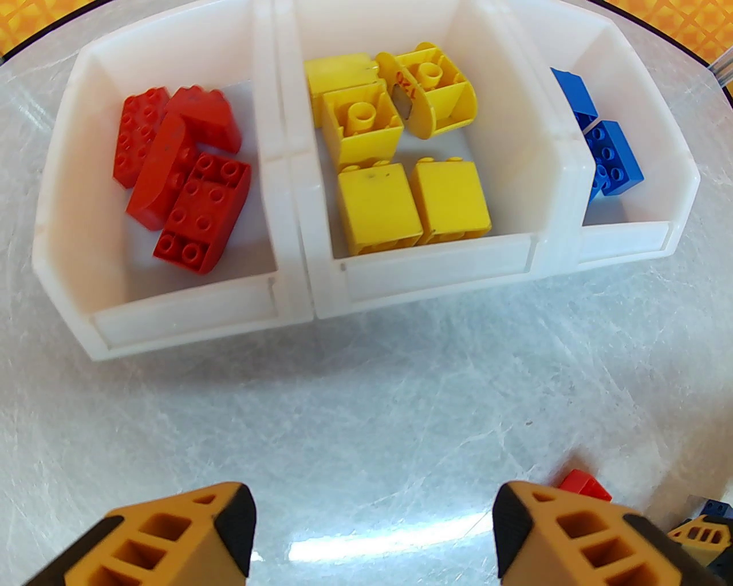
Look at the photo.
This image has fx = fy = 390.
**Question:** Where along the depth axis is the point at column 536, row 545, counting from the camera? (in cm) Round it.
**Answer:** about 6 centimetres

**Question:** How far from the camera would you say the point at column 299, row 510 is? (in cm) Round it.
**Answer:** about 18 centimetres

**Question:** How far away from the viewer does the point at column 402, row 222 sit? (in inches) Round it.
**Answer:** about 7 inches

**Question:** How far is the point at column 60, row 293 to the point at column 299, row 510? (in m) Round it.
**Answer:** about 0.16 metres

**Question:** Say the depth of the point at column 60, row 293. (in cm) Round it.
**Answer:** about 13 centimetres

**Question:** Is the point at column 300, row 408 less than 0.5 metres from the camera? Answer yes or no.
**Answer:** yes

